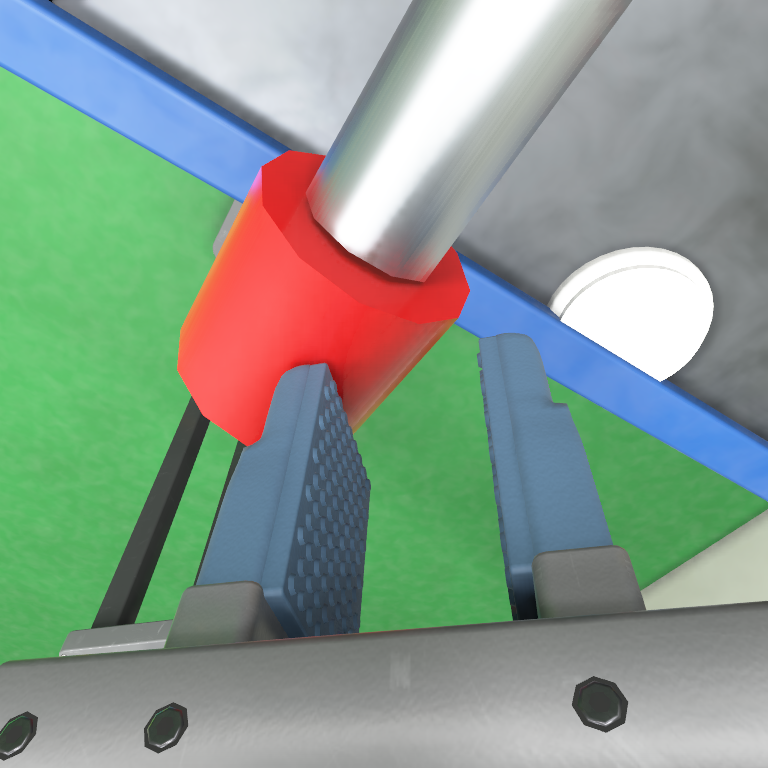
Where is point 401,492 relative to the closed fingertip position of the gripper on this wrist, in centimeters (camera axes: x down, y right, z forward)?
(29.7, 4.2, 159.0)

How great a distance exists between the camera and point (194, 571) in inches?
77.71

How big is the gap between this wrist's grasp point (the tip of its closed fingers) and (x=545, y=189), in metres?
0.24

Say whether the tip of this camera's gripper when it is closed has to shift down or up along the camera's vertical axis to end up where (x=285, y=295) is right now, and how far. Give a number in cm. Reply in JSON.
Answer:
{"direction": "up", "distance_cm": 2.4}

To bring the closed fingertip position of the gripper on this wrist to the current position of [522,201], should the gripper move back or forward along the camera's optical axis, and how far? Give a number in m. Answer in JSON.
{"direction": "forward", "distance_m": 0.199}

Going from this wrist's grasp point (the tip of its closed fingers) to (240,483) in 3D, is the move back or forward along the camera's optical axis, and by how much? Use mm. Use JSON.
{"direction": "back", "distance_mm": 32}

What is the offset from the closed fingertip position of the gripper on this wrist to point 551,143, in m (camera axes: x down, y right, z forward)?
(-0.130, 0.078, 0.181)

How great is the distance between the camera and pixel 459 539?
1.84 metres

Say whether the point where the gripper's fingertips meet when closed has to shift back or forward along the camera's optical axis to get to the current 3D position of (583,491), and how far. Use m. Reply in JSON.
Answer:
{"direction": "back", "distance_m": 0.048}

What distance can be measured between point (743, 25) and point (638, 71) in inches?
1.83

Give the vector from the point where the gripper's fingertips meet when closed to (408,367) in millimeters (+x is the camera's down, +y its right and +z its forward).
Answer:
(-11, -2, 5)

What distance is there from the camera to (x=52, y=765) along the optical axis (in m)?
0.06

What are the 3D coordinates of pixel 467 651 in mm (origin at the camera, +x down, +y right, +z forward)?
(27, 8, 62)

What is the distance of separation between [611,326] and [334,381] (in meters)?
0.28

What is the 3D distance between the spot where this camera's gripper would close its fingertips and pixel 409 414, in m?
1.42

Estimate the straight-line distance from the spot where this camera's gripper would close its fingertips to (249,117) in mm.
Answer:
238

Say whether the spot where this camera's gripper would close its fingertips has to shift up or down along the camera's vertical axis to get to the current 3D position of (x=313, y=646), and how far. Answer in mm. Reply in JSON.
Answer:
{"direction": "down", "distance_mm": 21}

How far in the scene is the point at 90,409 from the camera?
155.9cm

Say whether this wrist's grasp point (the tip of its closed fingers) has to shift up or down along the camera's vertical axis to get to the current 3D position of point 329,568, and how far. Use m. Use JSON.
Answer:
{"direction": "down", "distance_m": 0.023}

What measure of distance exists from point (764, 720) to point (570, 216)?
0.32 meters
